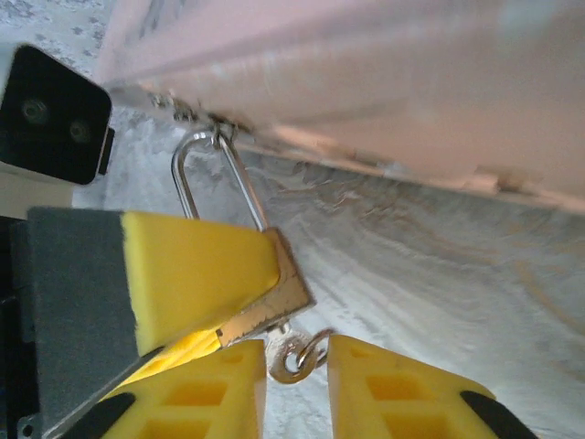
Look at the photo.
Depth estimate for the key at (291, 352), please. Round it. Looks like 10 centimeters.
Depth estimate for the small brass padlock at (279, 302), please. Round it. Looks like 10 centimeters.
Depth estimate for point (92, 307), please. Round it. Looks like 9 centimeters.
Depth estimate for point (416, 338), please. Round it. Looks like 14 centimeters.
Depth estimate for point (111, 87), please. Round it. Looks like 14 centimeters.
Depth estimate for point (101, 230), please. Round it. Looks like 9 centimeters.
